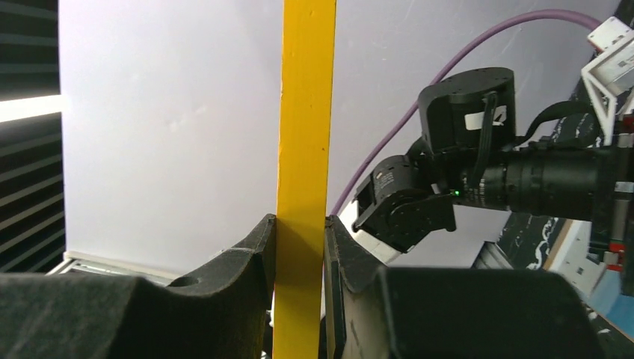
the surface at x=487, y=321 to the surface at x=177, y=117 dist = 691 millimetres.
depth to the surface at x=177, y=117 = 639 millimetres.
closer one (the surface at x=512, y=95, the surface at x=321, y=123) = The surface at x=321, y=123.
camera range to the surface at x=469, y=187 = 274 millimetres.
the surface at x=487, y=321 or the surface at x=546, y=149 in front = The surface at x=487, y=321.
